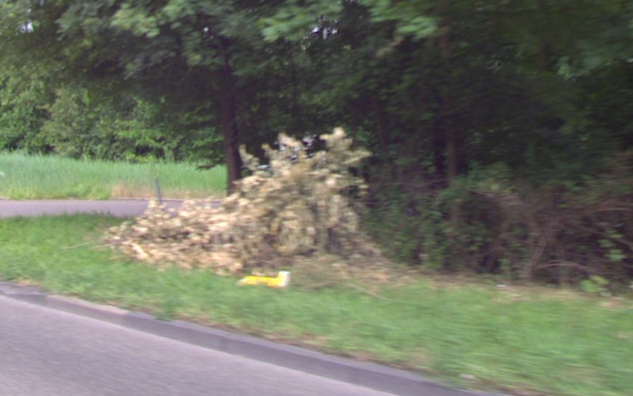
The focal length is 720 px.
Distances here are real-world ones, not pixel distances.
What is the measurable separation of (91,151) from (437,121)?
26.1 m

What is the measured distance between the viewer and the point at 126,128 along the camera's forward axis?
30.0 metres

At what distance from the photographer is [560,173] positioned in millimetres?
8821

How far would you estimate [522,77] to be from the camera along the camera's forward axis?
8955mm

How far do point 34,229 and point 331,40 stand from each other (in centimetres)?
513

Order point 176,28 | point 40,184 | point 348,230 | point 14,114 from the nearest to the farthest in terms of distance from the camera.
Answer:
point 348,230
point 176,28
point 40,184
point 14,114

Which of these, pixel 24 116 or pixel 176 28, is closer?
pixel 176 28

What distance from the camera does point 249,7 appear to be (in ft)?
28.7

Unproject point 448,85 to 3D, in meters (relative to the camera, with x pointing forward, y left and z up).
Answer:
(9.53, -1.62, 1.40)

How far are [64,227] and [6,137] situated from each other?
2877 cm

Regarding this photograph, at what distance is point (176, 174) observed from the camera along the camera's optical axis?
2368cm

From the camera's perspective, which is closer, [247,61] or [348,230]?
[348,230]

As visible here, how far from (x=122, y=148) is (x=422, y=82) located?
2324cm

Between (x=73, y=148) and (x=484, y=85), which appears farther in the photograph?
(x=73, y=148)

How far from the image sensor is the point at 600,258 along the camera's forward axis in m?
9.57

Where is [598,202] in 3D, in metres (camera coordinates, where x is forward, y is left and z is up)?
(8.27, -2.85, -0.01)

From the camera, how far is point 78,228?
9953 mm

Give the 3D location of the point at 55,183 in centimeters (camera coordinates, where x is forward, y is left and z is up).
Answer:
(2021, 759, 35)

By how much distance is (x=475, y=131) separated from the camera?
32.6ft

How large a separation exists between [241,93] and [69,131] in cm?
2448

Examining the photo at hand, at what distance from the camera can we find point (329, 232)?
7.49 meters

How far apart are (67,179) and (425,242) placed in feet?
44.9

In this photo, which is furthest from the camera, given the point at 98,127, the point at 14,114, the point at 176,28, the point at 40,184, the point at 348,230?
the point at 14,114
